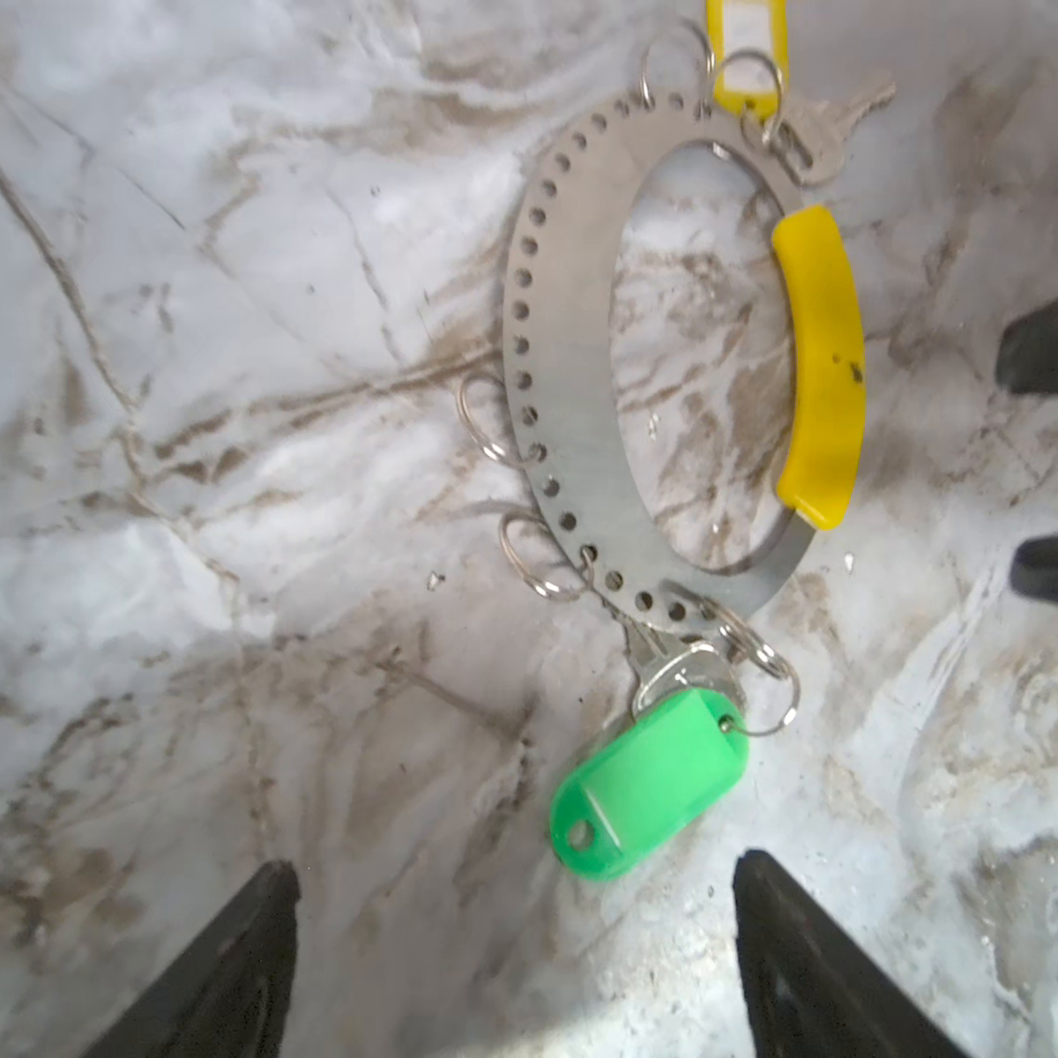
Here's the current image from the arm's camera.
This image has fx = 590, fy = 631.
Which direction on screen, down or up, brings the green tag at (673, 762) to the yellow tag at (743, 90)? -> up
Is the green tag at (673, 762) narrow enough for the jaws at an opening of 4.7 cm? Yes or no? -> yes
